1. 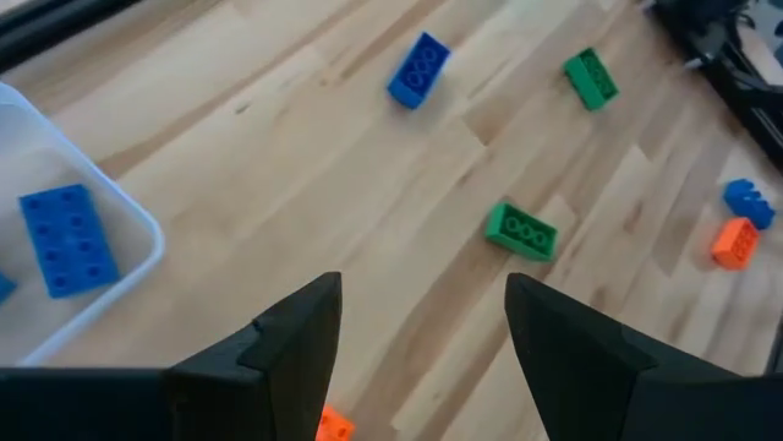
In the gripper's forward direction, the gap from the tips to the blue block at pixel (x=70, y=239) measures 0.122 metres.
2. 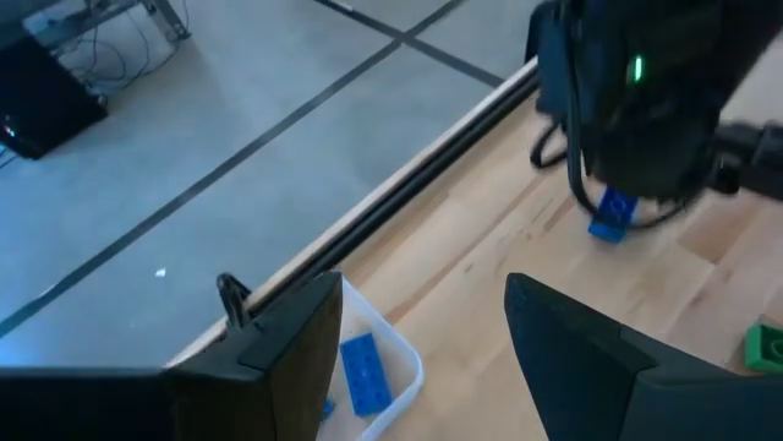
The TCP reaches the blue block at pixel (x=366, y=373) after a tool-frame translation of 0.035 metres left, 0.186 metres down and 0.185 metres forward.
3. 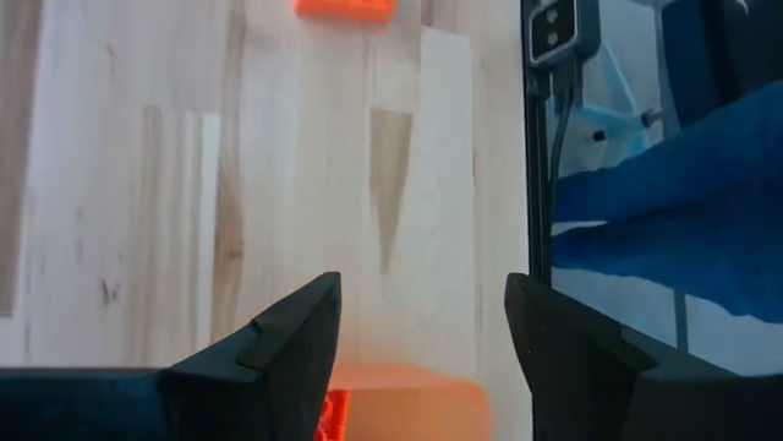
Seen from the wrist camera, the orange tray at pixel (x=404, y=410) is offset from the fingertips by 0.004 metres left.
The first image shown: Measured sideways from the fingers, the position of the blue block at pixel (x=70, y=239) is 0.206 metres left.
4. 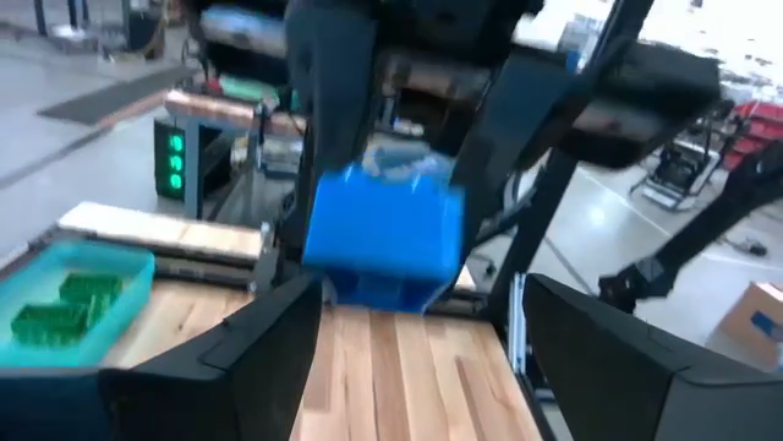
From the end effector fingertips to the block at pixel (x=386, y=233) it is 0.028 metres.
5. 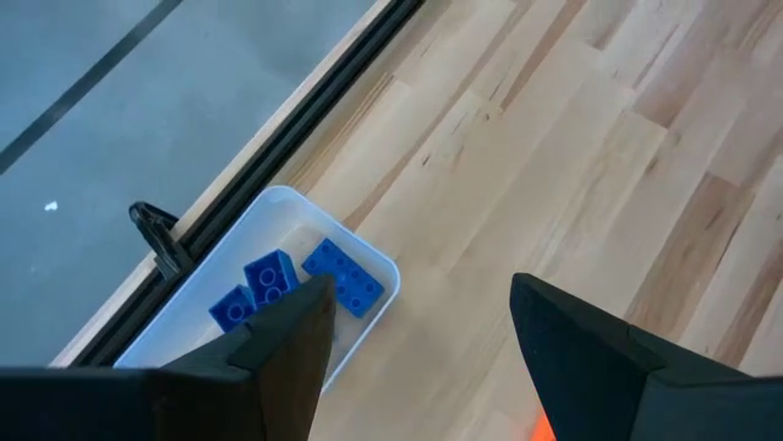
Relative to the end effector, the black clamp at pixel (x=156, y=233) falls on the left.
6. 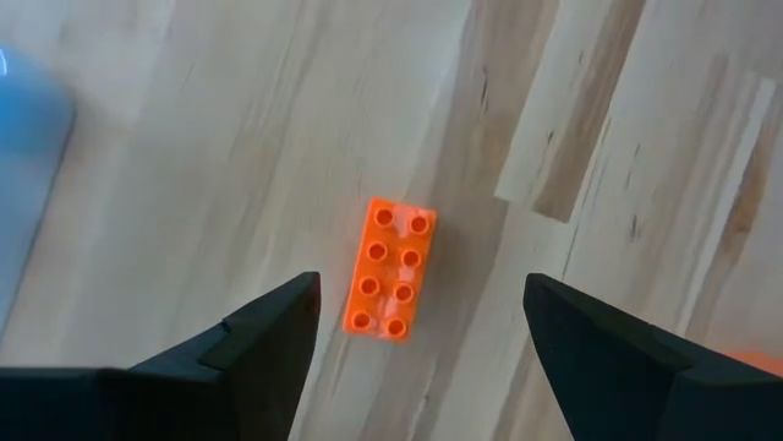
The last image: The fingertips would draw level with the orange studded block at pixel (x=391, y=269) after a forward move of 0.069 metres.
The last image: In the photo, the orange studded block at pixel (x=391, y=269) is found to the left of the gripper.
